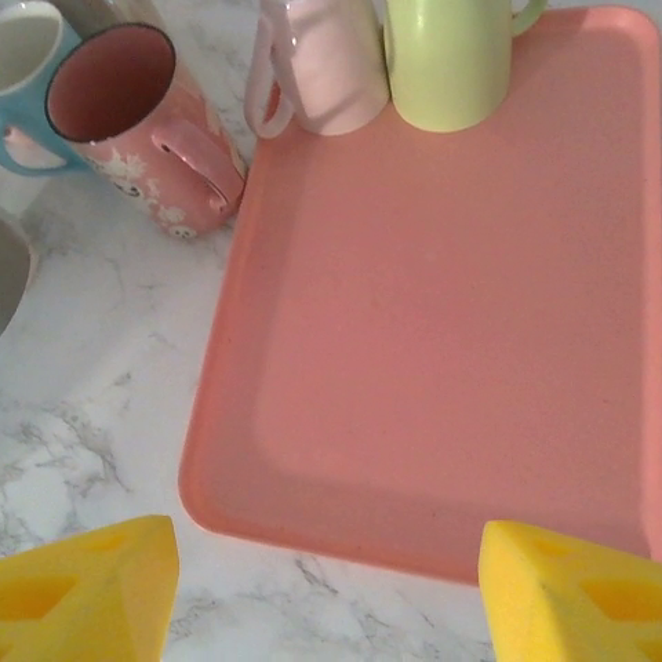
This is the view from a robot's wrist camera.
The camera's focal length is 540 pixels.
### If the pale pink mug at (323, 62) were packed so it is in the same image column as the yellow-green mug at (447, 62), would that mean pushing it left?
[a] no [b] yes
a

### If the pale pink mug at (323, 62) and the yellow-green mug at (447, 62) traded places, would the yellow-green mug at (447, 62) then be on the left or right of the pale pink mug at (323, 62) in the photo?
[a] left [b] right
a

